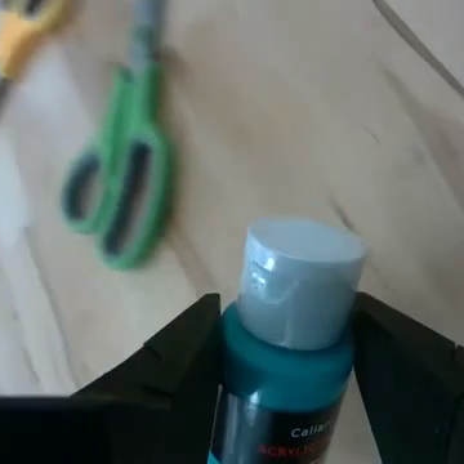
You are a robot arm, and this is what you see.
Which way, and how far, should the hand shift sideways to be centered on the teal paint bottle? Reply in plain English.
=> 0.3 cm left to line up with the teal paint bottle.
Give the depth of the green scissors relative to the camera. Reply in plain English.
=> Estimated at 20.4 cm.
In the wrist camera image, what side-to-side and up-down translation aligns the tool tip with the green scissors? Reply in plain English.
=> Shift 7.3 cm left and 1.7 cm up.
